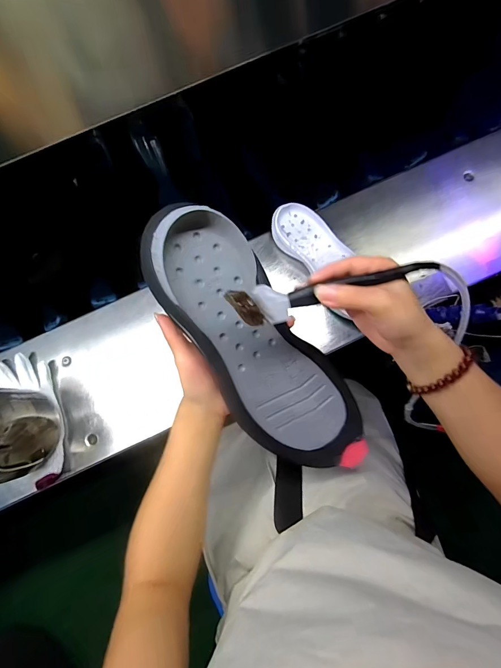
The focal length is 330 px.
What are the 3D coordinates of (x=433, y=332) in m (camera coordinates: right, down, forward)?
(0.155, -0.002, 0.283)

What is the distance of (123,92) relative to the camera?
0.527m

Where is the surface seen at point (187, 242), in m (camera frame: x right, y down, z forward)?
(-0.059, -0.086, 0.313)

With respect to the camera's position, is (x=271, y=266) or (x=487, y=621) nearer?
(x=487, y=621)

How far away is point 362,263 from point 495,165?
0.497 metres

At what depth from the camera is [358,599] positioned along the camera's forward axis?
0.204 metres

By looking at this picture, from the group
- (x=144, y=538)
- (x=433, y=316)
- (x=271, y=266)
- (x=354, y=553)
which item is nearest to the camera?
(x=354, y=553)

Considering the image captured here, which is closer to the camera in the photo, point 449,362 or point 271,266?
point 449,362

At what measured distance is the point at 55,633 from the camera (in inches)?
43.13

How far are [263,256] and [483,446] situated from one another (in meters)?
0.408

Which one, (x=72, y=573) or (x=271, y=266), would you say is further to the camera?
(x=72, y=573)

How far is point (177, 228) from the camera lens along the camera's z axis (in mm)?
307

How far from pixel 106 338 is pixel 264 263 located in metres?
0.295

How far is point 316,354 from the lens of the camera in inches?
14.86

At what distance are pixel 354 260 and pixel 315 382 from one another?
0.482ft

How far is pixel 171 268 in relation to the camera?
307 millimetres

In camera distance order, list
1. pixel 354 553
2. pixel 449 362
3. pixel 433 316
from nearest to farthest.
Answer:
pixel 354 553 < pixel 449 362 < pixel 433 316

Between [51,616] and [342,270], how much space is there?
4.829ft

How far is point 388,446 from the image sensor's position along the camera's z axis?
0.494 meters

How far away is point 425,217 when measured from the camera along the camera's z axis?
1.945ft

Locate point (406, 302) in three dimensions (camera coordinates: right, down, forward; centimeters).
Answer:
(12.7, -2.5, 27.2)

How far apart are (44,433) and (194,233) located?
404 millimetres

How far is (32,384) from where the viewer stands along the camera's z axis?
21.34 inches
